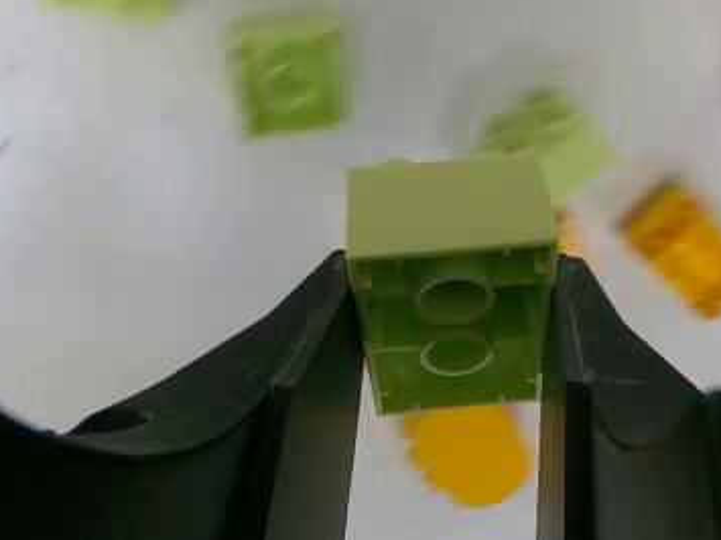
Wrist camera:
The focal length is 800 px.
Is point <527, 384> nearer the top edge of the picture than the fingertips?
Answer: Nope.
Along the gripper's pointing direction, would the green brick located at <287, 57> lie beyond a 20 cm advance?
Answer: Nope
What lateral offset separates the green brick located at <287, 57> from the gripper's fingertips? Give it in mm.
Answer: Best guess: 47 mm left.
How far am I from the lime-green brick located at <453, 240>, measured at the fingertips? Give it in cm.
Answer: Estimated at 3.0 cm.
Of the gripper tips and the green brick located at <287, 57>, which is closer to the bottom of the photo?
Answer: The gripper tips are nearer the bottom of the photo than the green brick located at <287, 57>.
